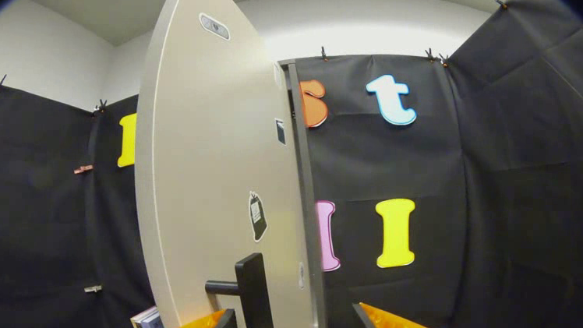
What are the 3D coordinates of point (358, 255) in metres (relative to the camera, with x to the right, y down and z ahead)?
(0.241, 0.361, 0.823)

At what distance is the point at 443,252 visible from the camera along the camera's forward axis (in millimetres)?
776

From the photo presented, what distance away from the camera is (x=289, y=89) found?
466 mm

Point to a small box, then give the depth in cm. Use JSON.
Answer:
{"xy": [147, 322], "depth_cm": 52.1}

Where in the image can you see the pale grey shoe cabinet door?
(206,169)

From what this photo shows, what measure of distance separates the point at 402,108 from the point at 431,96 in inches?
6.17

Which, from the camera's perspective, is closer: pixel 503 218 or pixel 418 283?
pixel 503 218

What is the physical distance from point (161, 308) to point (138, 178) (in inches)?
3.71

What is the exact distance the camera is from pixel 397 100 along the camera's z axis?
0.904m

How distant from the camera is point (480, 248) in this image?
68.2 centimetres

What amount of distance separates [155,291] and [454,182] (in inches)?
38.56

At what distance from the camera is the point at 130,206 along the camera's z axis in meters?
0.933

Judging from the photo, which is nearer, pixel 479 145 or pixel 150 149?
pixel 150 149

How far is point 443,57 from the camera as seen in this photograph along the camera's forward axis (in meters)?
0.897

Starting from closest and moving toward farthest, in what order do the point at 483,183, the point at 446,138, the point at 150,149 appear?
the point at 150,149 < the point at 483,183 < the point at 446,138

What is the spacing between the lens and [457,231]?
2.559ft

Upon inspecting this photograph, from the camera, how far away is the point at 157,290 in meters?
0.121

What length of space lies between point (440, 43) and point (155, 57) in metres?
1.315

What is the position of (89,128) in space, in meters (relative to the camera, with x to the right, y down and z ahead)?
(-1.089, -0.283, 1.062)
